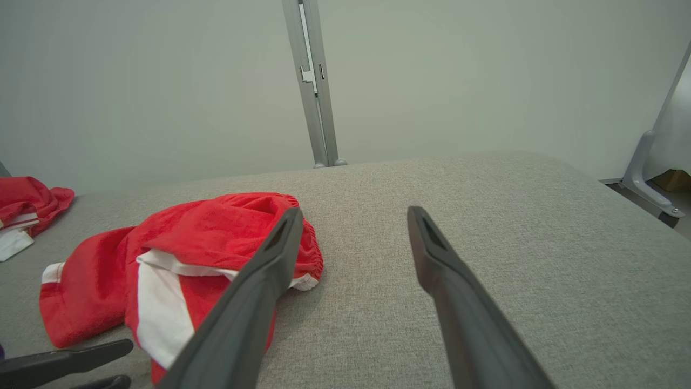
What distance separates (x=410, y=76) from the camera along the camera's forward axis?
0.638m

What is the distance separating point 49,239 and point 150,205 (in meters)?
0.127

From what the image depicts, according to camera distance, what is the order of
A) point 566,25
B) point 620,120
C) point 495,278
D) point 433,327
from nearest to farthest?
point 433,327 → point 495,278 → point 566,25 → point 620,120

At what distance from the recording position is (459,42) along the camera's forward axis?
1.957 ft

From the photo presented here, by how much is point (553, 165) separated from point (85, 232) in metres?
0.652

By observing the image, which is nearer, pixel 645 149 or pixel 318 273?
pixel 318 273

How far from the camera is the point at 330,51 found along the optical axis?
60.5cm

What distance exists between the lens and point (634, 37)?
58.0 centimetres

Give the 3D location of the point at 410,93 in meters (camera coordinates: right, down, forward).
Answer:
(0.161, -0.247, 0.658)

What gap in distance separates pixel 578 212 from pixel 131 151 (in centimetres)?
92.7

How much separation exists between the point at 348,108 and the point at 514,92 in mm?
417

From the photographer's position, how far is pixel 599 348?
6.66 inches

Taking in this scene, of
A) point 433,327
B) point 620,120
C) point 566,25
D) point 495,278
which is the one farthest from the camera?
point 620,120

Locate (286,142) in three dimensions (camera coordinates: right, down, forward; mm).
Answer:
(-155, -134, 706)

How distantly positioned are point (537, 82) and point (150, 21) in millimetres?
899

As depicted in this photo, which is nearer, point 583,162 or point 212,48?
point 212,48

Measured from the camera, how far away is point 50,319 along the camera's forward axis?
205 millimetres

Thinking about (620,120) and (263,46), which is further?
(620,120)

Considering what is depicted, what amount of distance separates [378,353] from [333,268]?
0.082m

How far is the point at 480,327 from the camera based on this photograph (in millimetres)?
62

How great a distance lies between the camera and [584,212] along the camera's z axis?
283mm

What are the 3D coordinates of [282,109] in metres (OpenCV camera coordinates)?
(-0.158, -0.208, 0.663)

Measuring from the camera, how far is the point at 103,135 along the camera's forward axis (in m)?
0.663
